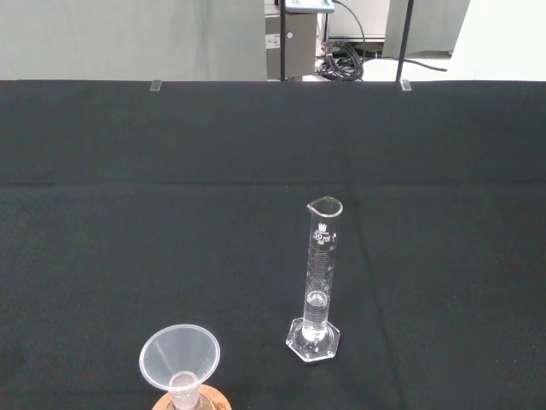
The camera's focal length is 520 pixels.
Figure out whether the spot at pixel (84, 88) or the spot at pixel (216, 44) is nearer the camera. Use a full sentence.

From the camera's viewpoint, the closer of the spot at pixel (216, 44) and the spot at pixel (84, 88) is the spot at pixel (84, 88).

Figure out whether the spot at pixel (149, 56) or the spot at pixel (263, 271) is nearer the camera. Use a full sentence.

From the camera's viewpoint, the closer of the spot at pixel (263, 271) and the spot at pixel (149, 56) is the spot at pixel (263, 271).

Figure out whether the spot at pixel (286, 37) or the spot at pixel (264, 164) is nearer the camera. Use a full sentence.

From the camera's viewpoint, the closer of the spot at pixel (264, 164) and the spot at pixel (286, 37) is the spot at pixel (264, 164).

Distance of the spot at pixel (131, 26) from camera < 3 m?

Yep.

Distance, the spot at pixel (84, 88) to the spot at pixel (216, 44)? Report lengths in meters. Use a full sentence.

Measured point to point, the spot at pixel (84, 88) and the spot at pixel (216, 44) are 0.97 m apart.

